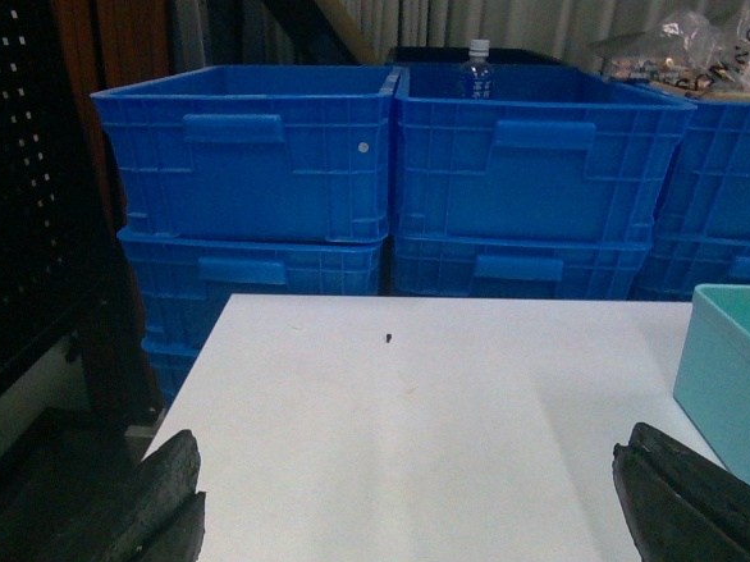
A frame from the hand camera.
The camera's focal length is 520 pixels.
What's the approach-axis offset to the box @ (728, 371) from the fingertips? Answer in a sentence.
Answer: In the gripper's forward direction, the gap from the tips to the box @ (728, 371) measures 0.219 meters.
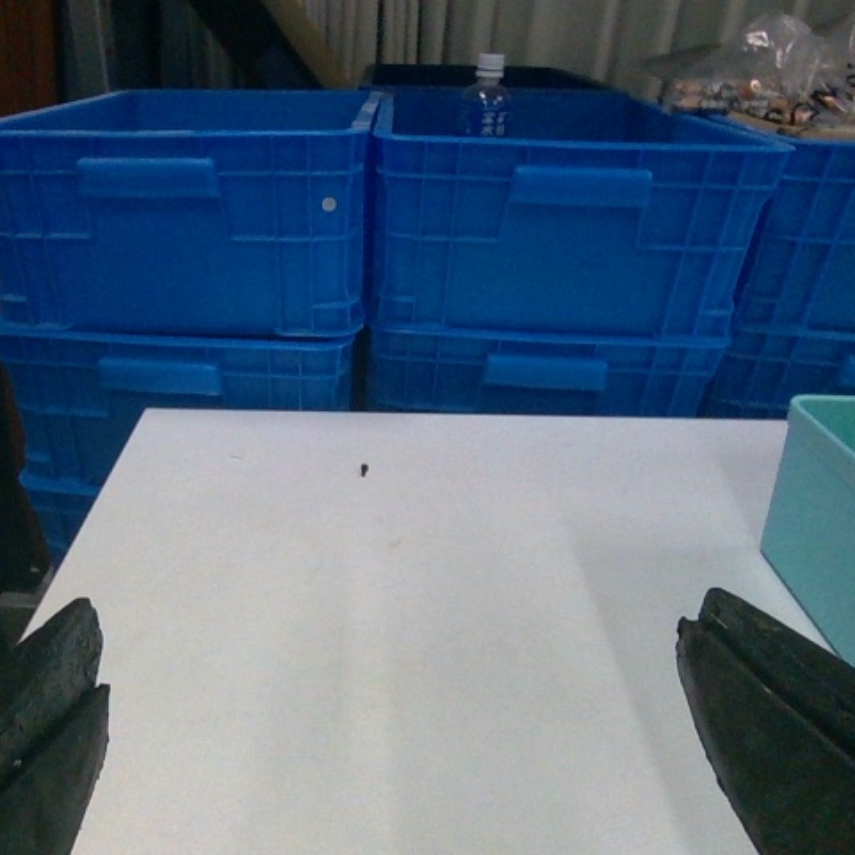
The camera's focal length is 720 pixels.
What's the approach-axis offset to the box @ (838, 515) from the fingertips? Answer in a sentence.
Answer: In the gripper's forward direction, the gap from the tips to the box @ (838, 515) measures 0.219 meters.
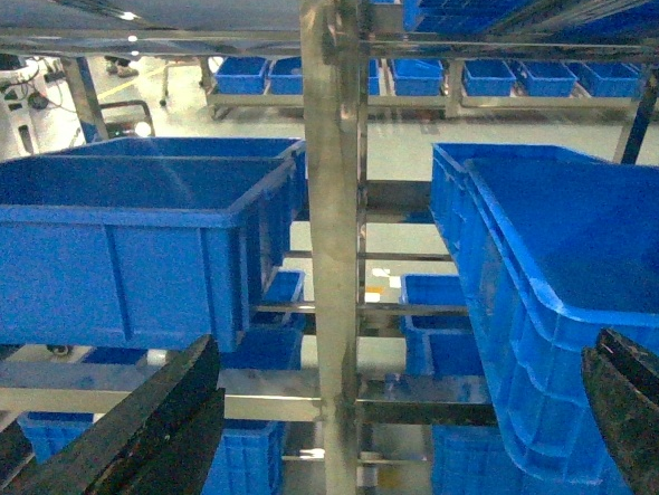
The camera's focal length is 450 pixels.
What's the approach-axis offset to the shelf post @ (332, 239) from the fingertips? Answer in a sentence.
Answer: In the gripper's forward direction, the gap from the tips to the shelf post @ (332, 239) measures 0.240 meters.
